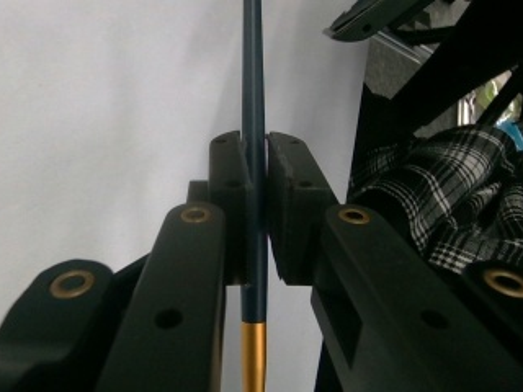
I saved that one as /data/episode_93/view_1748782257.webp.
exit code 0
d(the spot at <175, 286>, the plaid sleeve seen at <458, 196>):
25 centimetres
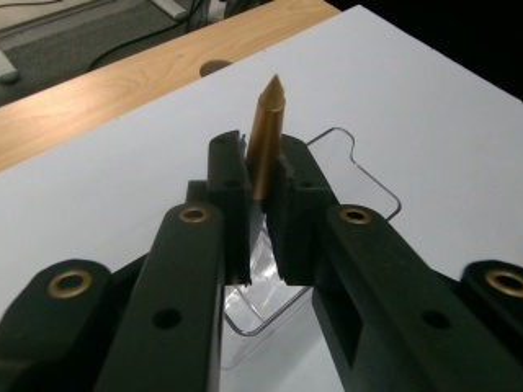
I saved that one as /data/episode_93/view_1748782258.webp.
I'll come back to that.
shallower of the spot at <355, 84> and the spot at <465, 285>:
the spot at <465, 285>
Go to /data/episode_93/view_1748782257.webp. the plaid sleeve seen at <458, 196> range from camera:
25 centimetres
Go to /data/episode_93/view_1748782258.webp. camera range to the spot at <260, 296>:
25 centimetres
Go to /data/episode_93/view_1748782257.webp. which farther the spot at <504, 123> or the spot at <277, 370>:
the spot at <504, 123>
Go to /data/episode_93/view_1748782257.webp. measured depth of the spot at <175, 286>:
6 centimetres
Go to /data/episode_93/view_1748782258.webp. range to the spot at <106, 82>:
39 centimetres
